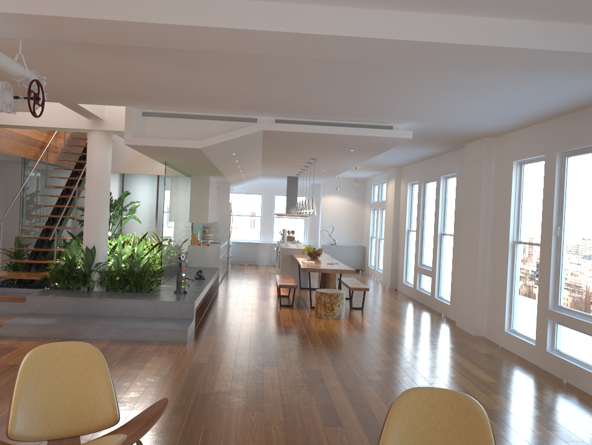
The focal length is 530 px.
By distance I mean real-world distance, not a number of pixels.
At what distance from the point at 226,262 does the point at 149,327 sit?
23.8 feet

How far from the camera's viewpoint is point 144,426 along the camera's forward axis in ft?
8.72

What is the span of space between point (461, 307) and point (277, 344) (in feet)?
10.0

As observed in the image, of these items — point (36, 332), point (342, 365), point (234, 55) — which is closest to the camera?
point (234, 55)

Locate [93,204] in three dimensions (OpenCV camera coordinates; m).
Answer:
(-2.78, -0.24, 7.32)

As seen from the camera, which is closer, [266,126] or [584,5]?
[584,5]

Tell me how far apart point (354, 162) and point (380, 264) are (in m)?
4.98

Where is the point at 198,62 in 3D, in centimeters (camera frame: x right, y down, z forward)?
(-77, -127, 424)

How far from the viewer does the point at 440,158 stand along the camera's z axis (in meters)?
9.39

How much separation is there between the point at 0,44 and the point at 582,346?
5.77m

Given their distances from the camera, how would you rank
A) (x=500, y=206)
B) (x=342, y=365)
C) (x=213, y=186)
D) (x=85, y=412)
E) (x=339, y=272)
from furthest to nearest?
(x=213, y=186), (x=339, y=272), (x=500, y=206), (x=342, y=365), (x=85, y=412)

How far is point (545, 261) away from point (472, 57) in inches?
124

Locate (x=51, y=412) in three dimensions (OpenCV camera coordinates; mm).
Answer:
(-1313, 1020, 2865)

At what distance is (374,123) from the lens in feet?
21.5

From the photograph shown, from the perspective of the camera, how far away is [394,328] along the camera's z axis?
7.57 meters

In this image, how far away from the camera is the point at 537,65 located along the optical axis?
3.65 metres

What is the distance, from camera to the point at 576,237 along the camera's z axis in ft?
17.8

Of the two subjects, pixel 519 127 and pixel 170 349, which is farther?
pixel 519 127

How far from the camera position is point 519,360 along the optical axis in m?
6.13

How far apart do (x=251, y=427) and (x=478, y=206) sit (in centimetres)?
484

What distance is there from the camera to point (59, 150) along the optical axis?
998 centimetres

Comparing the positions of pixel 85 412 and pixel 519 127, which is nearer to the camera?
pixel 85 412

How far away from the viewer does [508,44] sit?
330 cm
